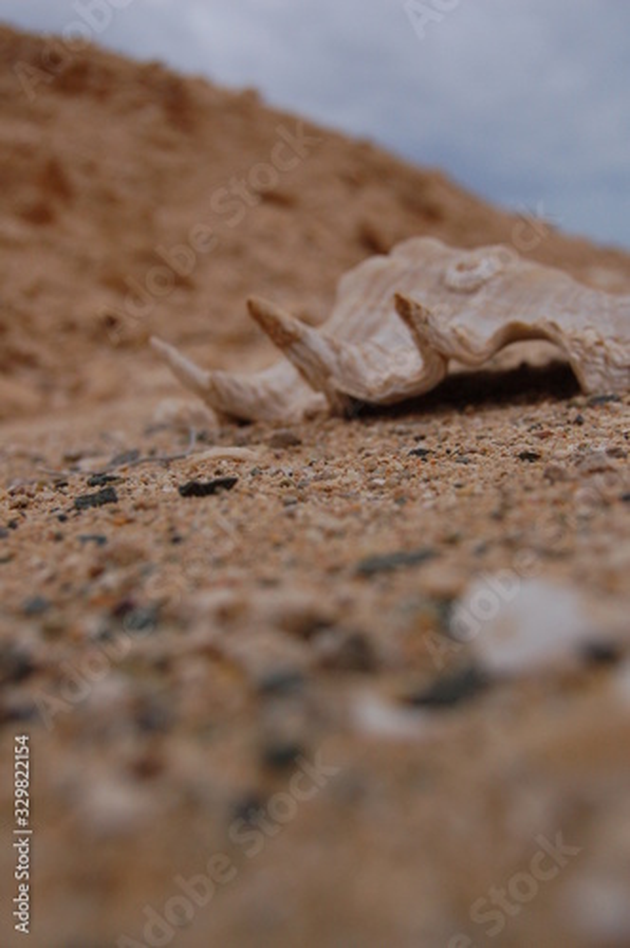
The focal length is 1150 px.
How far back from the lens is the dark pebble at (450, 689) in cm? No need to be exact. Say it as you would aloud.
Sixteen centimetres.

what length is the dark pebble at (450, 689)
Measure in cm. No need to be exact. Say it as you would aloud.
One centimetre.

